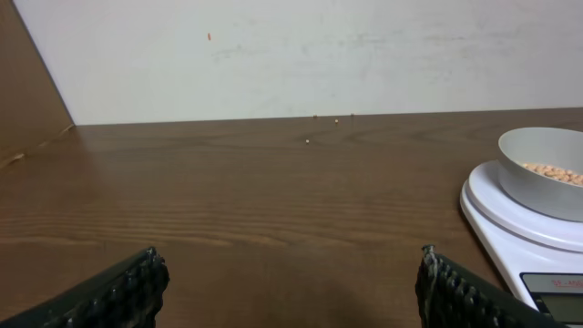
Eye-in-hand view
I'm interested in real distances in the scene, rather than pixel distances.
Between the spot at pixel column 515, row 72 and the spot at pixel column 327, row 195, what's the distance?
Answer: About 44.8 cm
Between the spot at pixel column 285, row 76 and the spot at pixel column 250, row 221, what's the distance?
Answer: About 32.6 cm
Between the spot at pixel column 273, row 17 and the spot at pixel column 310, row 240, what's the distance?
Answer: About 39.6 cm
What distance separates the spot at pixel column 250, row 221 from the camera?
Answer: About 35.2 cm
